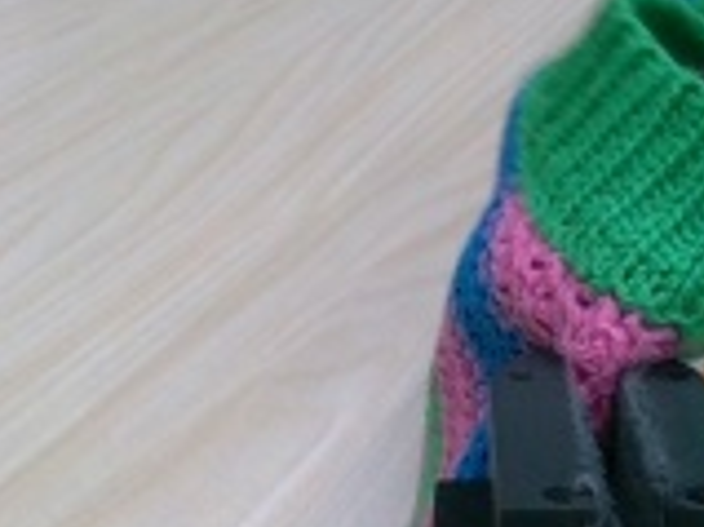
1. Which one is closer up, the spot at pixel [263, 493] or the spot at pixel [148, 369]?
spot at pixel [263, 493]
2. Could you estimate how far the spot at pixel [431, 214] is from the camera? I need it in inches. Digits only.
12.8
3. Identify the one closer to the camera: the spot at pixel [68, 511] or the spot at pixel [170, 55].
spot at pixel [68, 511]
